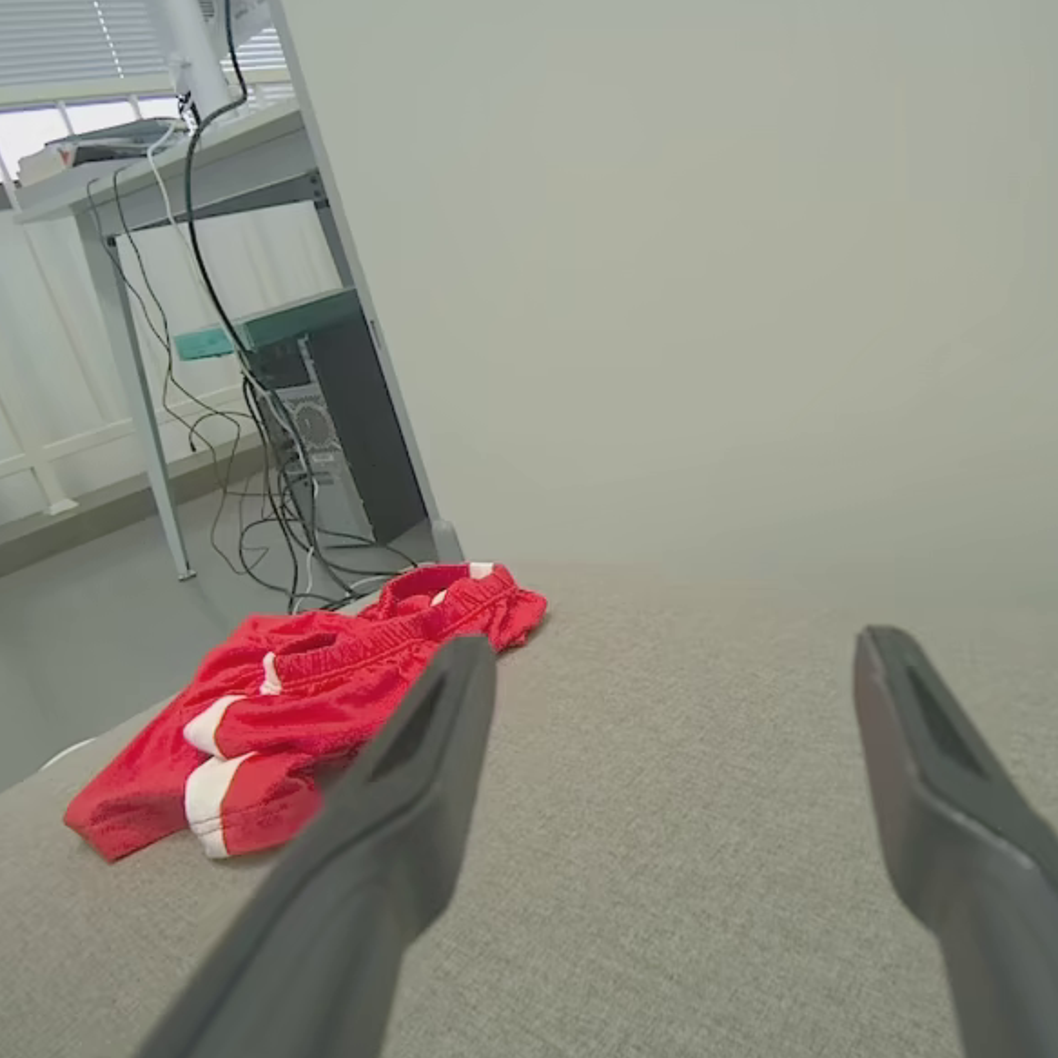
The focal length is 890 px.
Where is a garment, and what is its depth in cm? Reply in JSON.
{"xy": [287, 703], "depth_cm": 39.0}
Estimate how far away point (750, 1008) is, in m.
0.24
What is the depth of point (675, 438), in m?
0.88
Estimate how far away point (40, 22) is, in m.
2.09
